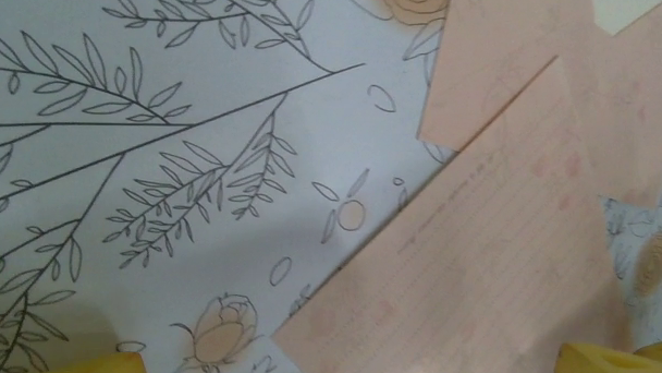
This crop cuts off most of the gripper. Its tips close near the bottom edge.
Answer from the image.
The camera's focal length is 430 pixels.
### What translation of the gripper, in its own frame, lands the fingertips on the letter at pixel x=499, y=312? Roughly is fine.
6 cm to the right / 4 cm down / 7 cm forward

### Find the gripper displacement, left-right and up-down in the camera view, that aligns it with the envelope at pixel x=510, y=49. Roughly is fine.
6 cm to the right / 6 cm up

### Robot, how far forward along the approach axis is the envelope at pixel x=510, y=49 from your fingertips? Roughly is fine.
8 cm

